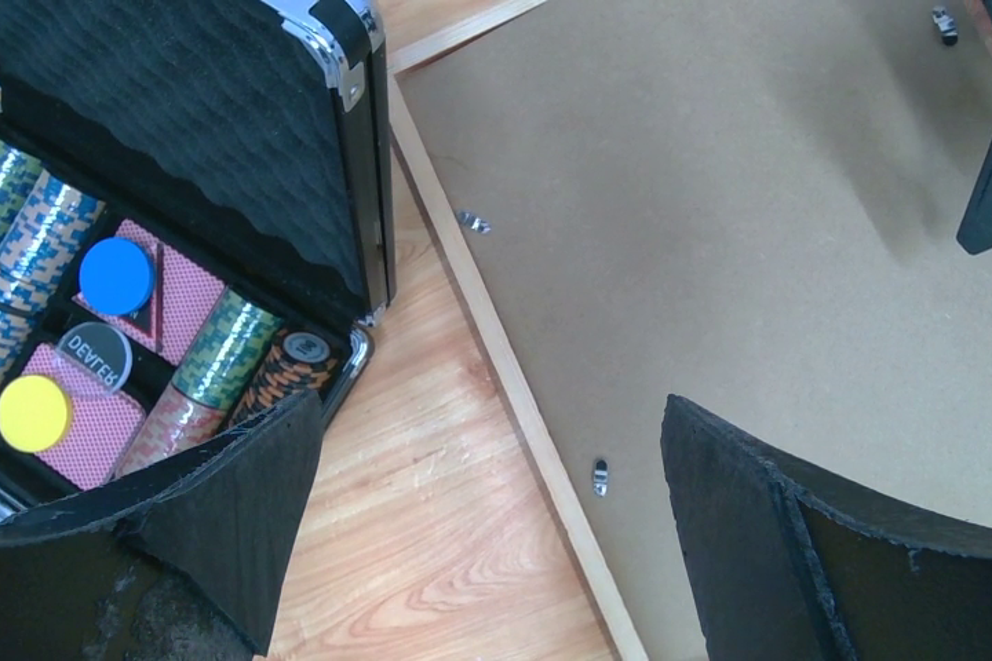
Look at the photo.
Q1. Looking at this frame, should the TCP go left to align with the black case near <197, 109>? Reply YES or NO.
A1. YES

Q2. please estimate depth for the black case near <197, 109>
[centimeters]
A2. approximately 27.3 cm

